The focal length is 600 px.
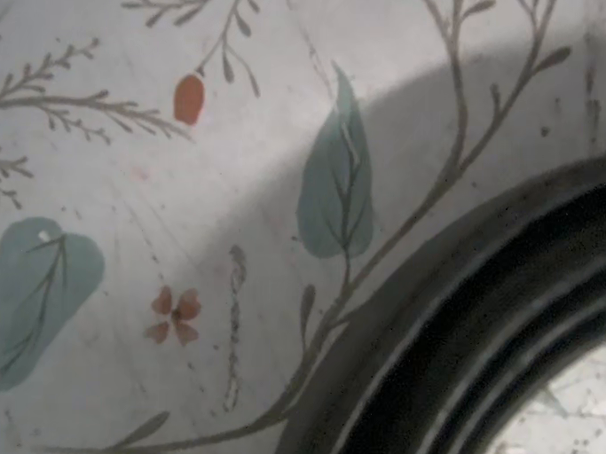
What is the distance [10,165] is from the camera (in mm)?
112

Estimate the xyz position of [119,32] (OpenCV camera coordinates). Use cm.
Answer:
(-3.4, -3.3, 11.4)

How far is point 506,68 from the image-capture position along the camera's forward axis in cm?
11.6

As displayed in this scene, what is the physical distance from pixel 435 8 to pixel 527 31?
0.058ft

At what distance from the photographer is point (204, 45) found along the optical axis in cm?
11.5

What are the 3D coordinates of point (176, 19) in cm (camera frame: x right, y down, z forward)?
(-2.3, -3.5, 11.5)

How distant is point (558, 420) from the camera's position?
0.366 ft

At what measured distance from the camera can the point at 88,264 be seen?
112 mm

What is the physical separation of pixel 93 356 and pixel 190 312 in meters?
0.020

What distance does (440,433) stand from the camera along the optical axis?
0.256 feet

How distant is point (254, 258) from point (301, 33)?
40mm

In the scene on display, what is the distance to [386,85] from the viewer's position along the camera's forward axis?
0.115m

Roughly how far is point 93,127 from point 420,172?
61 mm

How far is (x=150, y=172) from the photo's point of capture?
113mm

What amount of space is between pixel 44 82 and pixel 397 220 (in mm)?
69

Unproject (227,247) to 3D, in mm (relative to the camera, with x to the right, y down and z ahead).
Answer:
(-14, 4, 112)

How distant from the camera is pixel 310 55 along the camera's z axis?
0.378ft

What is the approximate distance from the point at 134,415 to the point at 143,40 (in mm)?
65
